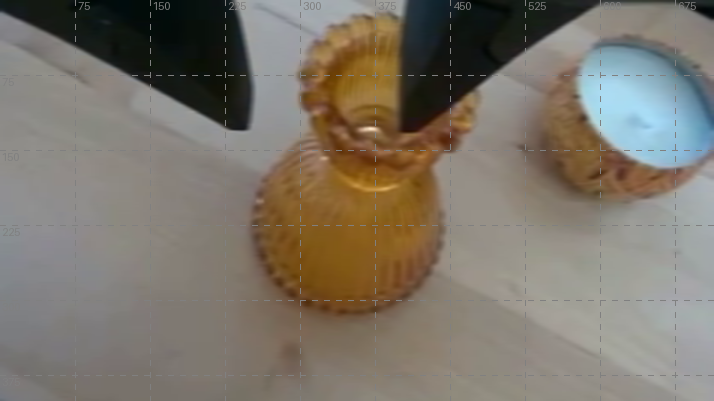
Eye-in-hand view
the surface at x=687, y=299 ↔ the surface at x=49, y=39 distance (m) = 0.27
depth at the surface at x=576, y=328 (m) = 0.19
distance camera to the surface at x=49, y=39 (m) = 0.21
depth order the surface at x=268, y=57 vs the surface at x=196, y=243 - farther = surface at x=268, y=57
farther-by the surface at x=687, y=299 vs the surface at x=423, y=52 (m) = 0.12
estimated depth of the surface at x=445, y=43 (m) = 0.07
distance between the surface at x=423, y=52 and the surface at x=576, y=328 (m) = 0.15
